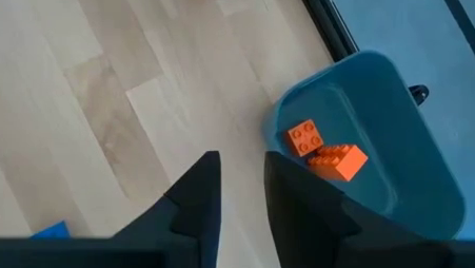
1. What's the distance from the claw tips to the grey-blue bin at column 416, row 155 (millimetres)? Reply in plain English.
About 341 mm straight-line.
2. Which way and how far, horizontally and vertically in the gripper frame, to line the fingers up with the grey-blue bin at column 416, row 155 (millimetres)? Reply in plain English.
Move 221 mm to the right and 112 mm down.
